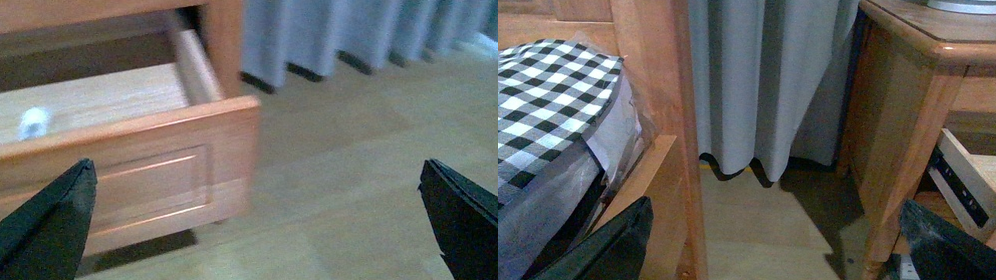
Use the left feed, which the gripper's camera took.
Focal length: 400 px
To be in line with the small white medicine bottle located at 33,123, the fingertips should slide 20.9 centimeters to the left.
Along the camera's viewing axis, the small white medicine bottle located at 33,123 is 42.1 centimeters out.
